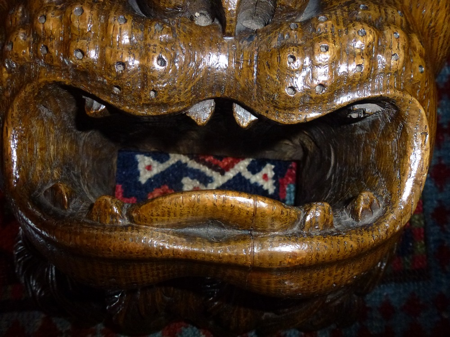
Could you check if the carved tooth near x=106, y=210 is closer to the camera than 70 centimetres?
Yes
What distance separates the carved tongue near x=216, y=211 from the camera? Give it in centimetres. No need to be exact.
The depth is 32 centimetres.
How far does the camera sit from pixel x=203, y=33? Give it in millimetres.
It's about 326 millimetres away.
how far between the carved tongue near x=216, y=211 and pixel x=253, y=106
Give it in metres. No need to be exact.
approx 0.06 metres
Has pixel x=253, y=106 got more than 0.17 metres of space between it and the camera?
Yes
